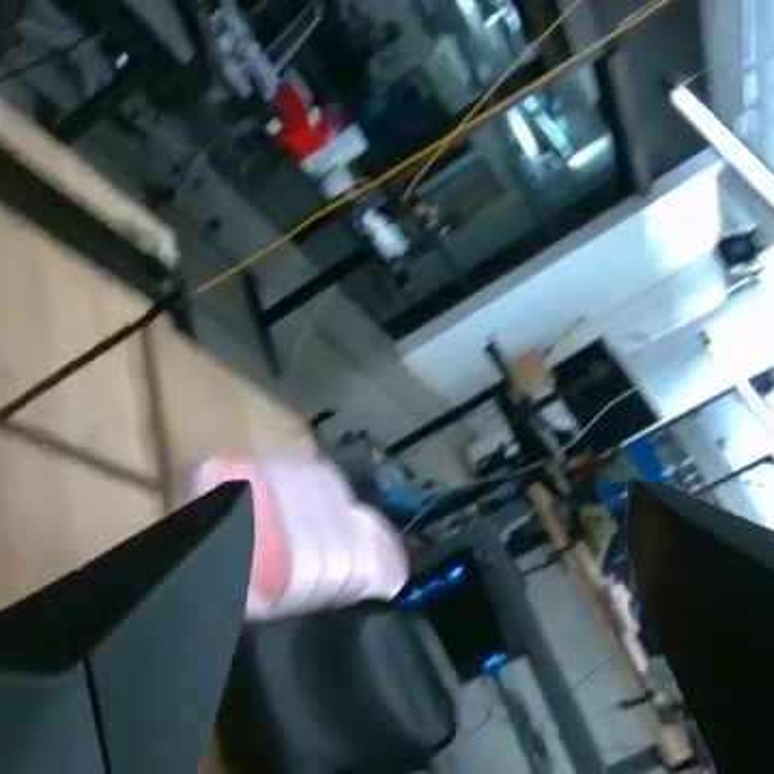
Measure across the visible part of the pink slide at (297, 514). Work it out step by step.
Real span ≈ 9.0 cm
Edge pixels: (288, 459), (314, 609)
Span in the image = √((314 - 288)² + (609 - 459)²) = 152 px
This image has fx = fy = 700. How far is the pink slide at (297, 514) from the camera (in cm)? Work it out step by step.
Depth = focal length × real span / span in the image = 700 × 9.0 / 152 = 41.4 cm
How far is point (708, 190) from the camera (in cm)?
543.3
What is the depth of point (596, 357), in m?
3.40
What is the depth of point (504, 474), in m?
3.41
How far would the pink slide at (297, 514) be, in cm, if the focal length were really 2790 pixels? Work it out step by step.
Depth = focal length × real span / span in the image = 2790 × 9.0 / 152 = 165.2 cm
